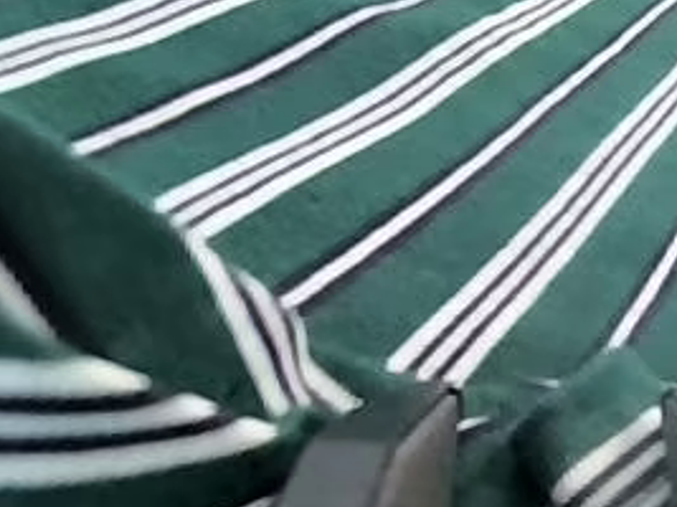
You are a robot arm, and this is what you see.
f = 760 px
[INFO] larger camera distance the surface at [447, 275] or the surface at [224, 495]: surface at [447, 275]
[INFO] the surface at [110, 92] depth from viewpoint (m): 0.137
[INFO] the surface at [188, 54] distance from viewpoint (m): 0.146
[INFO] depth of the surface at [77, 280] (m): 0.083
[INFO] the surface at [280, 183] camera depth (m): 0.130
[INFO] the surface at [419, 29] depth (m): 0.169
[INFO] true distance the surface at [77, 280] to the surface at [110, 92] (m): 0.061
